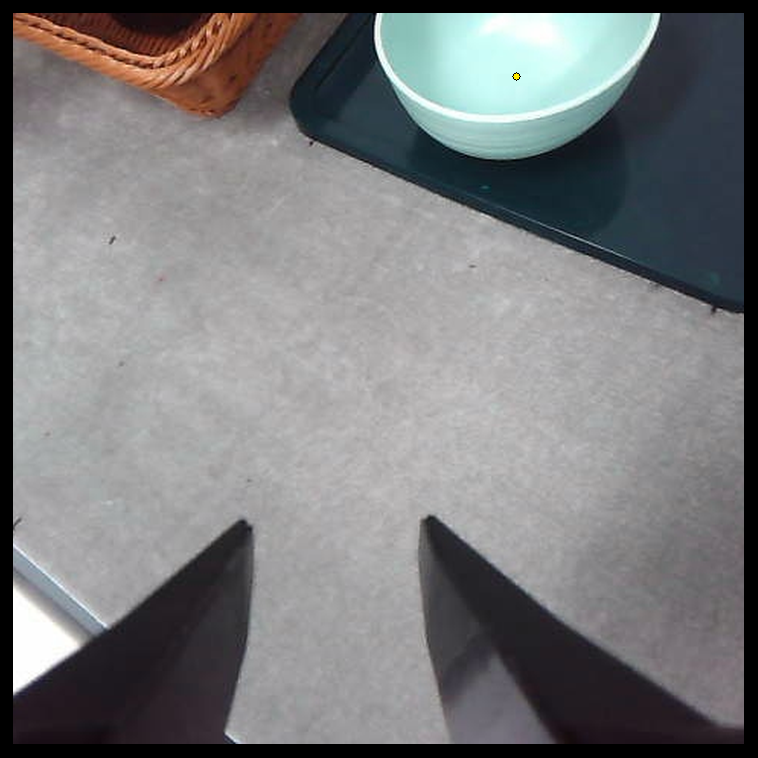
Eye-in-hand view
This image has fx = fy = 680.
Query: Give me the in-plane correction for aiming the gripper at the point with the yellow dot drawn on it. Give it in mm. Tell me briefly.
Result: Roughly 93 millimeters right and 88 millimeters up.
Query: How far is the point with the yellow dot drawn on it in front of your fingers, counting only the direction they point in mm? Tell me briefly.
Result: Roughly 280 millimeters ahead of the tips.
